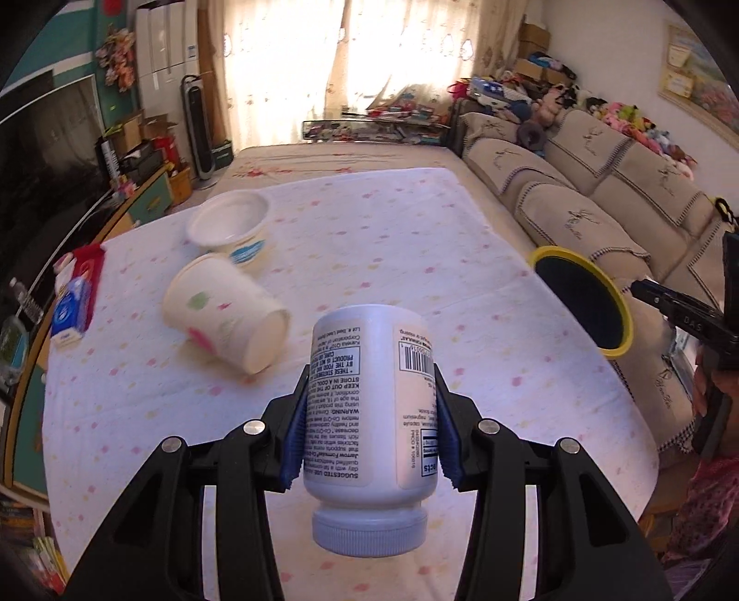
camera-nearest of the point at [235, 369] and the point at [275, 129]:
The point at [235, 369]
the point at [467, 164] z-depth:
1847 millimetres
dist the point at [235, 369] to the point at [275, 129]:
2682 millimetres
the point at [458, 389] vs the point at [372, 476] farther:
The point at [458, 389]
the point at [233, 271] depth:
196 millimetres
true distance the point at [372, 476] to the point at [465, 180]:
1935 millimetres
